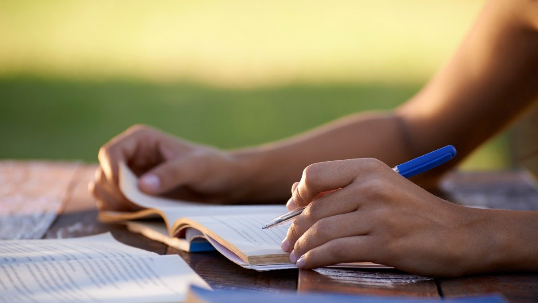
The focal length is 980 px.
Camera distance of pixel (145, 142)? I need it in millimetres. 937
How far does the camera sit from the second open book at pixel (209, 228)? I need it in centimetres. 70.1
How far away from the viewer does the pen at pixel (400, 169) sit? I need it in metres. 0.680
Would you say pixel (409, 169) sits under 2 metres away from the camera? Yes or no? Yes.
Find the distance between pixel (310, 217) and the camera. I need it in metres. 0.654
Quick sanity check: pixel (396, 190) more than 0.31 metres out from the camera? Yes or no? Yes.
